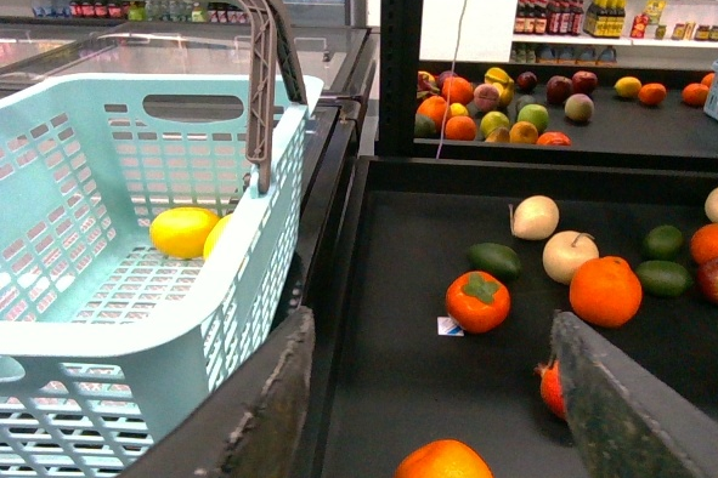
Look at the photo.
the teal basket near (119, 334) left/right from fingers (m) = left 0.105
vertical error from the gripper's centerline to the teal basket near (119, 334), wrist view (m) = down 0.051
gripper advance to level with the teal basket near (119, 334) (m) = 0.053
